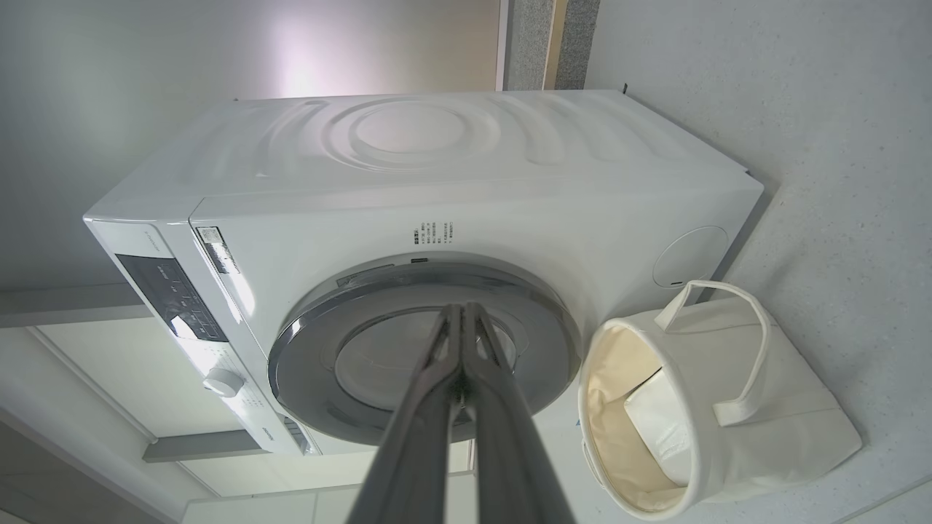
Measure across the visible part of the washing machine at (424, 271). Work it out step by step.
Real span: about 83.0 cm
Opposite edges: (129, 282), (719, 262)
Span in the image = sqrt((719 - 129)^2 + (282 - 262)^2) = 590 px
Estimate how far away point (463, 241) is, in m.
0.44
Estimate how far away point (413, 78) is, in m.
1.20
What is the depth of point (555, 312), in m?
0.48
